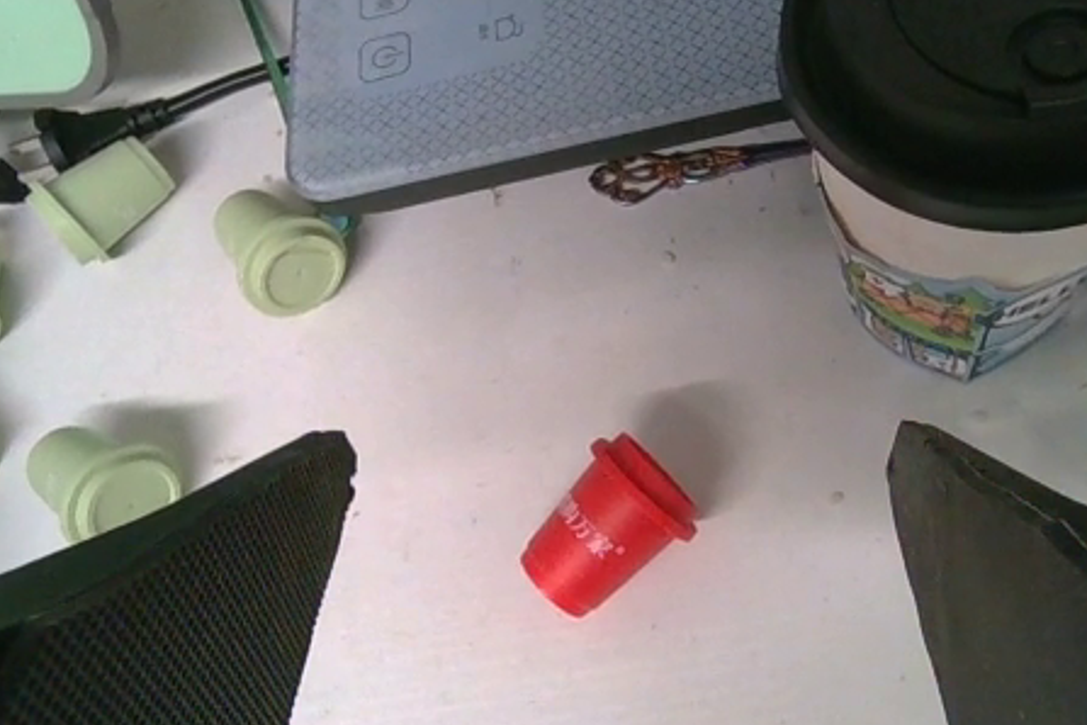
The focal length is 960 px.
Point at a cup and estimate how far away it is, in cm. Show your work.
Pixel: (621, 516)
Edges: (538, 587), (663, 472)
Apparent size = sqrt((663 - 538)^2 + (587 - 472)^2) = 170 px
Actual size: about 4.5 cm
Depth = focal length * actual size / apparent size = 960 * 4.5 / 170 = 25.4 cm
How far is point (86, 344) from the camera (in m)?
0.340
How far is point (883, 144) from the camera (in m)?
0.178
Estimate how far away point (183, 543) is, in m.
0.099
